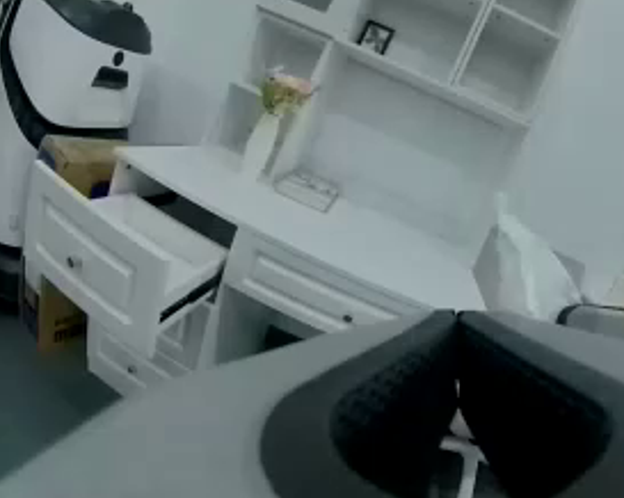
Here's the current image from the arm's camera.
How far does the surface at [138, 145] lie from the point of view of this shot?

164.6 cm

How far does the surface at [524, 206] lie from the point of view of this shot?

118.6 cm

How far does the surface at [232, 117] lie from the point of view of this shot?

128.0 cm

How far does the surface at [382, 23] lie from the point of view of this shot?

113.7 cm

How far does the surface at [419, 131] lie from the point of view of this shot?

122.1 cm

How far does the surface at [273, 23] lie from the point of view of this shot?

113.0 cm

